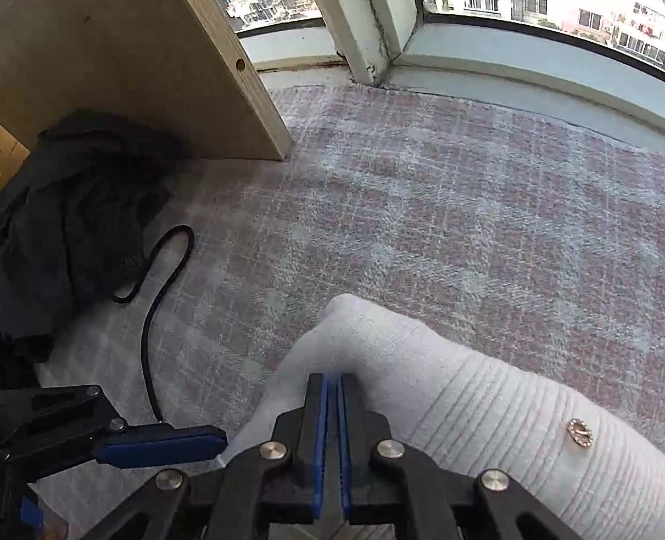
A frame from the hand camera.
Input: The spot at pixel (x=560, y=341) — depth in inches?
Output: 4.2 inches
Input: Can you tell if the spot at pixel (x=359, y=498) is more than 5 inches away from the camera?
Output: no
Input: When you look at this picture and think about how far things are from the camera, which would you say is nearer, the spot at pixel (x=176, y=477) or the spot at pixel (x=597, y=336)?
Output: the spot at pixel (x=176, y=477)
Input: please estimate depth for the spot at pixel (x=590, y=310)
Give it in inches.
Output: 4.1 inches
Input: Find the distance between the spot at pixel (x=213, y=516) and the camera. Give it in inches.
Output: 1.9 inches
Input: What is the distance between the camera and the spot at pixel (x=236, y=475) in inches?
Output: 2.4 inches
Input: Estimate the distance that separates the spot at pixel (x=560, y=341) and the spot at pixel (x=213, y=516). Give it in inches.
Output: 5.0 inches
